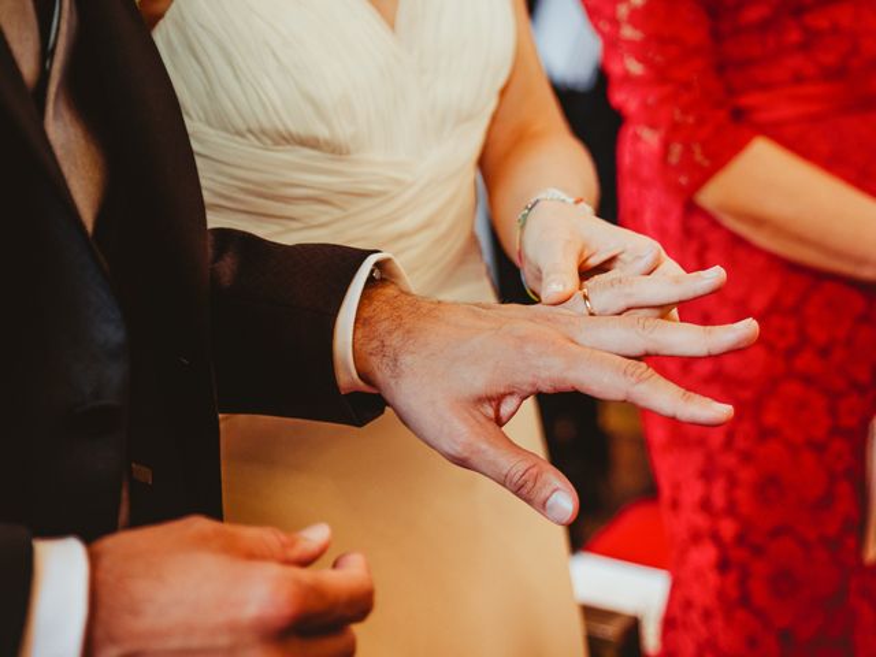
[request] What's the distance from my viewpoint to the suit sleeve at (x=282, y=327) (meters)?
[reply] 0.670 meters
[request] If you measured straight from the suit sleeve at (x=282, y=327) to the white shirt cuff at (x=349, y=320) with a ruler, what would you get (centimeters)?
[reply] 3.3 centimeters
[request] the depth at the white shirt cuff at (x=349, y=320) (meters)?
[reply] 0.667 meters
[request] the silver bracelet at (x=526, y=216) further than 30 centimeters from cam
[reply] yes
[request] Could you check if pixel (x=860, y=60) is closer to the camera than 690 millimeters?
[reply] no
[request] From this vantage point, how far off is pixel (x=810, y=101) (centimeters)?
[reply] 88.7 centimeters
